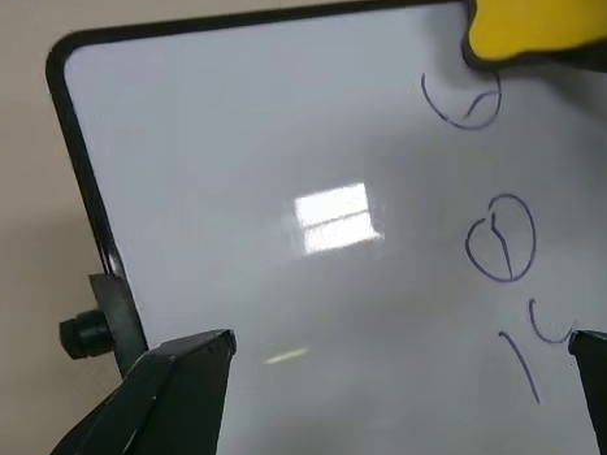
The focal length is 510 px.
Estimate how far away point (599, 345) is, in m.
0.097
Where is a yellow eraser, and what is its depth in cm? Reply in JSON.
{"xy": [515, 22], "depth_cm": 17.2}
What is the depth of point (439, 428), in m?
0.182
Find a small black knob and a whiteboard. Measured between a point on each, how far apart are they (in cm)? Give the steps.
Small black knob: at (85, 334), depth ≈ 14.4 cm
Whiteboard: at (397, 220), depth ≈ 18.1 cm
Gap across the image ≈ 9.8 cm
Depth gap = 18.1 - 14.4 = 3.7 cm
Total distance = √(gap across the image² + depth gap²) = √(9.8² + 3.7²) = 10.5 cm
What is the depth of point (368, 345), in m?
0.175
